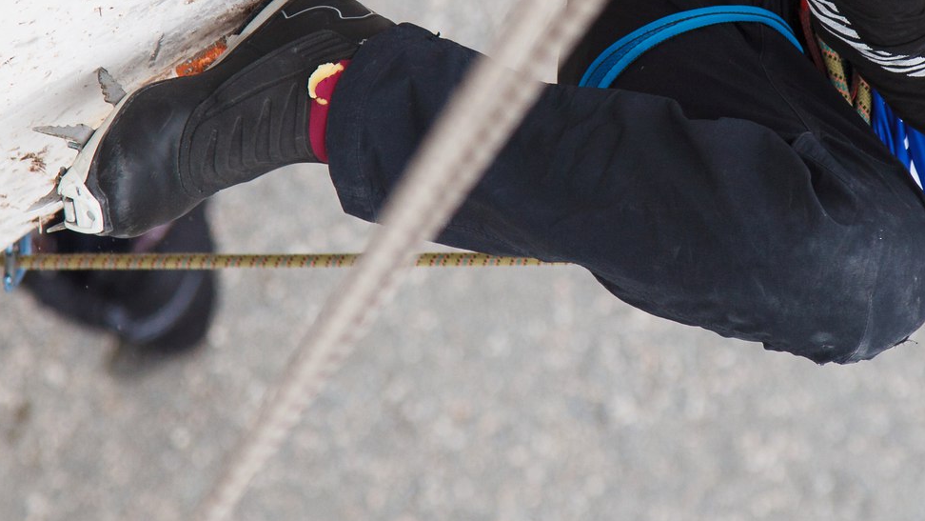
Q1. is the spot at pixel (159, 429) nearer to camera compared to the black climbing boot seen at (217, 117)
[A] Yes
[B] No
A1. B

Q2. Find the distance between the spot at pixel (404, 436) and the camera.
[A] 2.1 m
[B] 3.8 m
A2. A

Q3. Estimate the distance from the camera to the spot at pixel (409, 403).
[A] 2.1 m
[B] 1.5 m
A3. A

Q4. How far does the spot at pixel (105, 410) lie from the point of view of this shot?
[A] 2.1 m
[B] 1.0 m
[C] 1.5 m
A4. A

